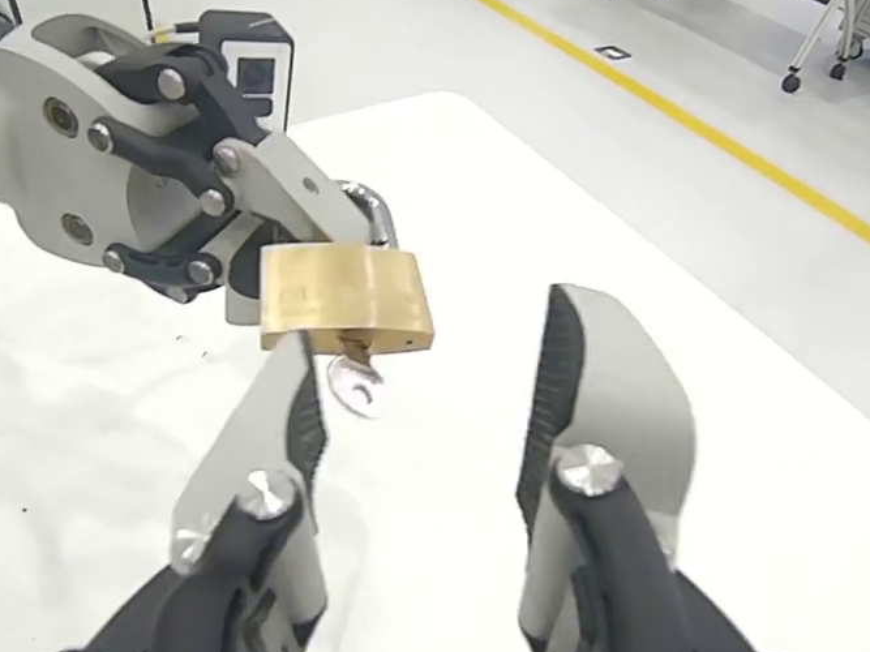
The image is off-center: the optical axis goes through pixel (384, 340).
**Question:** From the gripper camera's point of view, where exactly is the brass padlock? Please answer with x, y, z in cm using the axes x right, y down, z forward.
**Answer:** (-1.6, -1.0, 17.4)

